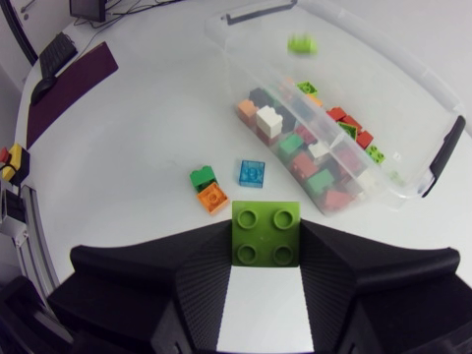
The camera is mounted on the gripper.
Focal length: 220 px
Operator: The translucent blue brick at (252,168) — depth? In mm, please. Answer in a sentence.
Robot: Looking through the camera, the translucent blue brick at (252,168) is about 304 millimeters away.
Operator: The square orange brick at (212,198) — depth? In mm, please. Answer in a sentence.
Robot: Looking through the camera, the square orange brick at (212,198) is about 292 millimeters away.
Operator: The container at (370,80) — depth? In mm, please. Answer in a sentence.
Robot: Looking through the camera, the container at (370,80) is about 276 millimeters away.
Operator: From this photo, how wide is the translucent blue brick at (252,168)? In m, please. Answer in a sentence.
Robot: The translucent blue brick at (252,168) is approximately 0.032 meters in width.
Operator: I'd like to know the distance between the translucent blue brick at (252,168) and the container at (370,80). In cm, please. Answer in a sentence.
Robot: The straight-line distance between the translucent blue brick at (252,168) and the container at (370,80) is 20.9 centimeters.
